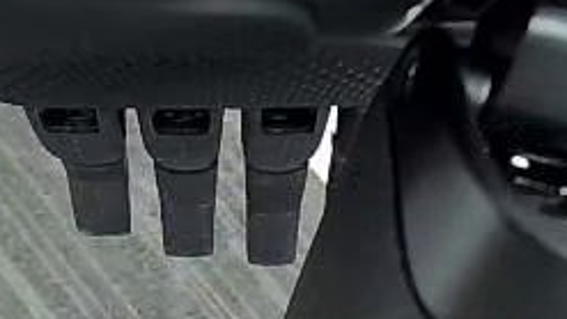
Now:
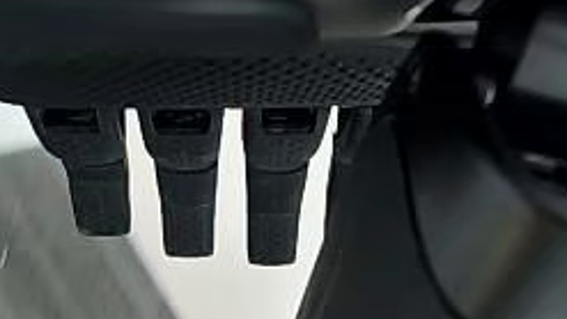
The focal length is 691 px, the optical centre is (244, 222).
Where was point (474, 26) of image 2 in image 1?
on the gripper
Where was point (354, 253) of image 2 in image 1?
on the gripper
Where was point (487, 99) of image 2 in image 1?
on the gripper
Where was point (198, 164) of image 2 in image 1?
on the gripper
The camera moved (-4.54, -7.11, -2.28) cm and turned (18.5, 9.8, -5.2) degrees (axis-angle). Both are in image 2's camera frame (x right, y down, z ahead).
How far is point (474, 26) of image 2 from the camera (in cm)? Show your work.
Same point in image 1: it moves with the camera, so can't triangulate
Estimated depth ≈ 6.0 cm
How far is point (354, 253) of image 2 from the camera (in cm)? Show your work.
Same point in image 1: it moves with the camera, so can't triangulate
Estimated depth ≈ 6.3 cm
